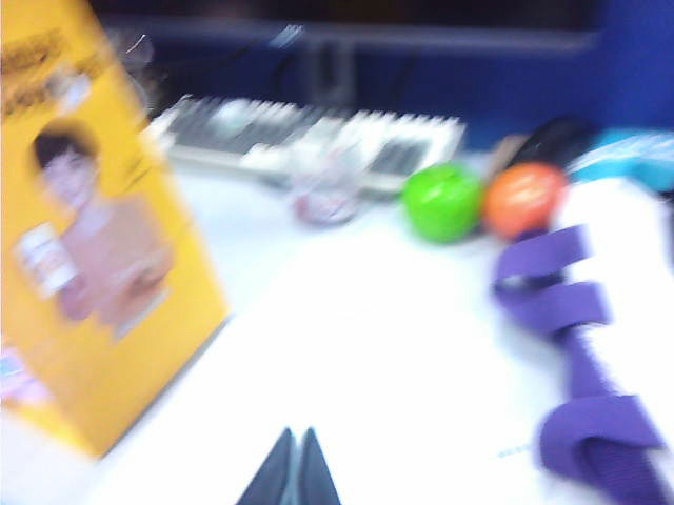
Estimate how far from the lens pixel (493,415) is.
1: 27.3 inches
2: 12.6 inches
2: 12.6 inches
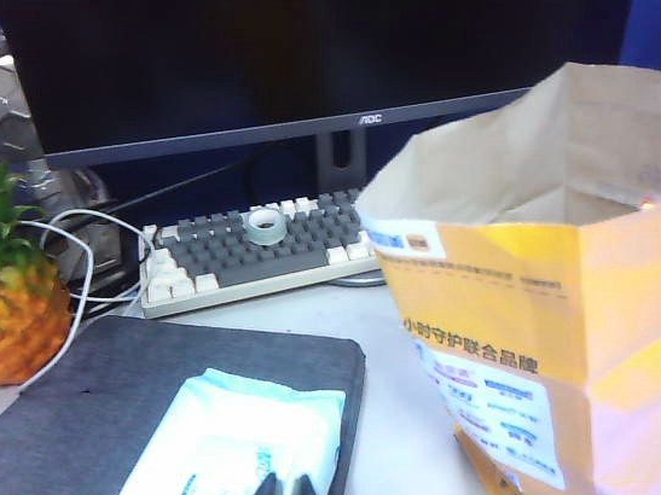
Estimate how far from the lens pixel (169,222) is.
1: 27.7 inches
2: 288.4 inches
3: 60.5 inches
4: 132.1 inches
1: 27.7 inches
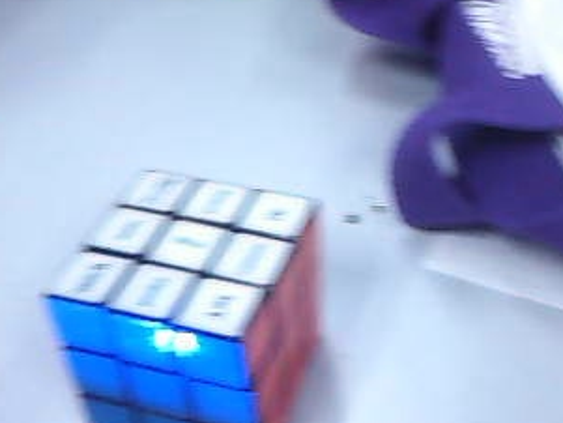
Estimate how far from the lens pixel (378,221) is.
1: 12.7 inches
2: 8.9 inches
1: 12.7 inches
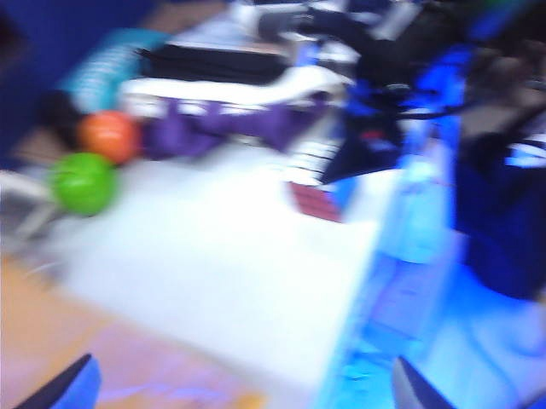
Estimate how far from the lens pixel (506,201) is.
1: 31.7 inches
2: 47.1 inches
1: 31.7 inches
